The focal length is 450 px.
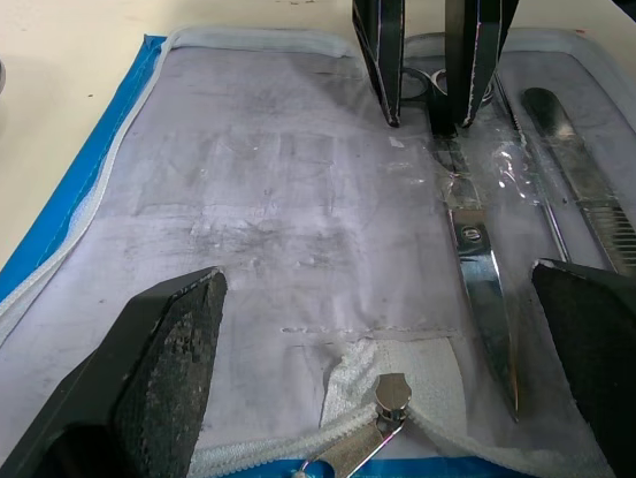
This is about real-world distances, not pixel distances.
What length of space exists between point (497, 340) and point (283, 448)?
49mm

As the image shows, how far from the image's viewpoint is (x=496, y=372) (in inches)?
3.61

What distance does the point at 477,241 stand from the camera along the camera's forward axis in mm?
114

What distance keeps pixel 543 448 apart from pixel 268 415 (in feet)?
0.170

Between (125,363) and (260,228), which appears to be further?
(260,228)

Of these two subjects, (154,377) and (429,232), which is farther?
(429,232)

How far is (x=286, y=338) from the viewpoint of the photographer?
101mm

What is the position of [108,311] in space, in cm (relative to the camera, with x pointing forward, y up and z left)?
(10.7, -1.7, 4.8)

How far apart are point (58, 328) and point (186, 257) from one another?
0.106ft

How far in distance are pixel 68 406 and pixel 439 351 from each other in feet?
0.225

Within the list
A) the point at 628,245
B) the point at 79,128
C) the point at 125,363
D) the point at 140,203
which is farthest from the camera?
the point at 79,128

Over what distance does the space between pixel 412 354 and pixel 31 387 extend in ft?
0.257

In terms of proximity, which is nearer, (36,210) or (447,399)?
(447,399)

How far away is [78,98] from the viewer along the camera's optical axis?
6.96 inches

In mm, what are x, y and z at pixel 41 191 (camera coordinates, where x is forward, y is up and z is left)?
(140, 14, 83)

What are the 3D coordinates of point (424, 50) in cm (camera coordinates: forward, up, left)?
(18.0, 7.6, -4.3)

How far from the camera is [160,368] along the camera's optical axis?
0.067 m

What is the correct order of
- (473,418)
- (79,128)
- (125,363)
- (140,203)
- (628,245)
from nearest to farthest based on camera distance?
(125,363)
(473,418)
(628,245)
(140,203)
(79,128)

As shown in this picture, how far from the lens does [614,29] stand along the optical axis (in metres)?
0.197

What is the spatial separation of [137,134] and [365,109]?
0.077 meters

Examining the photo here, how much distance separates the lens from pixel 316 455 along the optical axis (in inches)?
3.35

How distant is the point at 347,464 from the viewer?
84mm

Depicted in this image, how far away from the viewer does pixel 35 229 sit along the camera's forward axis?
0.126 meters
